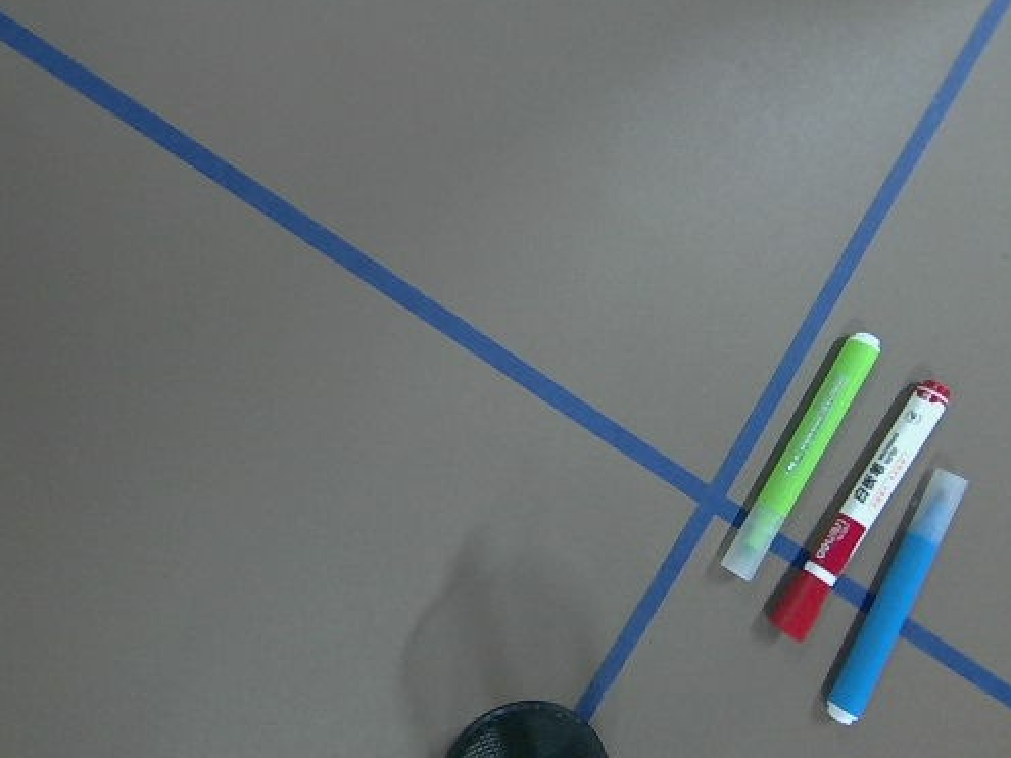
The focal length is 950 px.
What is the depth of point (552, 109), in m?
0.439
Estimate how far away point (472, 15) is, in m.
0.432
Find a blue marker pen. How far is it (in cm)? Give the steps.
Position in the image: (854, 685)
Edges: (839, 719), (954, 475)
Apparent span = sqrt((954 - 839)^2 + (719 - 475)^2) = 270 px
True span ≈ 13.2 cm
Depth = focal length * true span / apparent span = 950 * 13.2 / 270 = 46.4 cm
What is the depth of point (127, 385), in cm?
40.4
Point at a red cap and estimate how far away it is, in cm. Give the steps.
Position in the image: (797, 613)
Edges: (784, 632), (819, 579)
Apparent span = sqrt((819 - 784)^2 + (632 - 579)^2) = 64 px
True span ≈ 3.0 cm
Depth = focal length * true span / apparent span = 950 * 3.0 / 64 = 44.5 cm
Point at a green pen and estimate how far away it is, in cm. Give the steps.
Position in the image: (860, 350)
Edges: (734, 574), (869, 333)
Apparent span = sqrt((869 - 734)^2 + (574 - 333)^2) = 276 px
True span ≈ 13.3 cm
Depth = focal length * true span / apparent span = 950 * 13.3 / 276 = 45.8 cm
